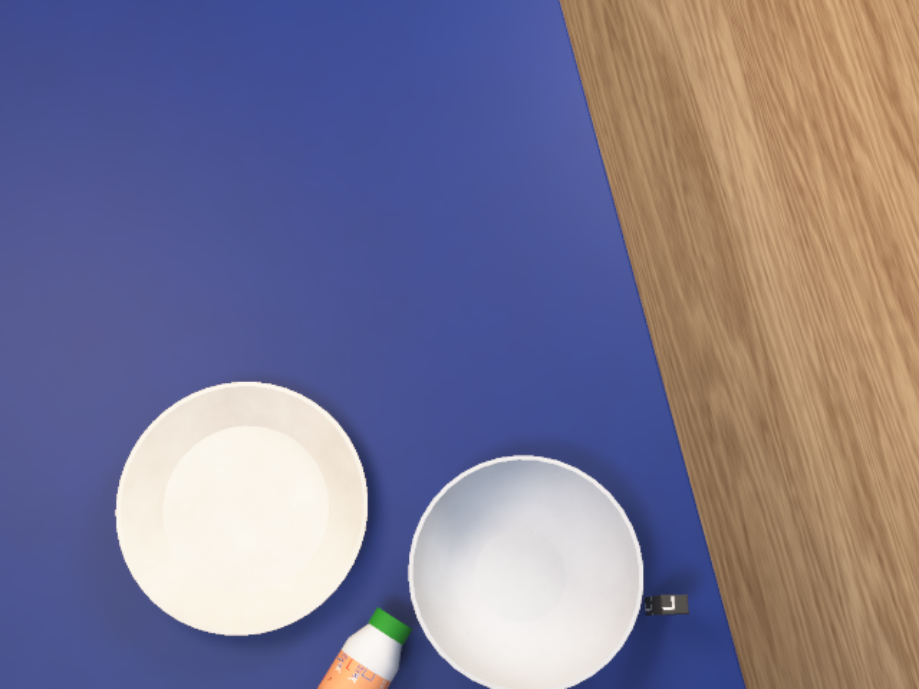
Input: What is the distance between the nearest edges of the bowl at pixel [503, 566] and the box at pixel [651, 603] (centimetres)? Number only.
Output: 1.1
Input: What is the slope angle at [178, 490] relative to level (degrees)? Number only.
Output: 0
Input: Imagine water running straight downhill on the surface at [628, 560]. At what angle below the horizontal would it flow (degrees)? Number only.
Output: 67
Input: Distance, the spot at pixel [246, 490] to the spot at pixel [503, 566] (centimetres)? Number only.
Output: 20.2
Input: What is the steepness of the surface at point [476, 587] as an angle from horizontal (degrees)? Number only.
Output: 6
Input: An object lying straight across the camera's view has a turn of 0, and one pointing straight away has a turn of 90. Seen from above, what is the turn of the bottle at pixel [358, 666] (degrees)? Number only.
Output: 59
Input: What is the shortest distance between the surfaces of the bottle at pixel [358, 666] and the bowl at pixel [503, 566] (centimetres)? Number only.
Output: 1.6
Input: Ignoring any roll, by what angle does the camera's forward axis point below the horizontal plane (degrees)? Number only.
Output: 76
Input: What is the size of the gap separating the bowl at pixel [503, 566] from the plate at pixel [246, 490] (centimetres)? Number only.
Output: 4.5
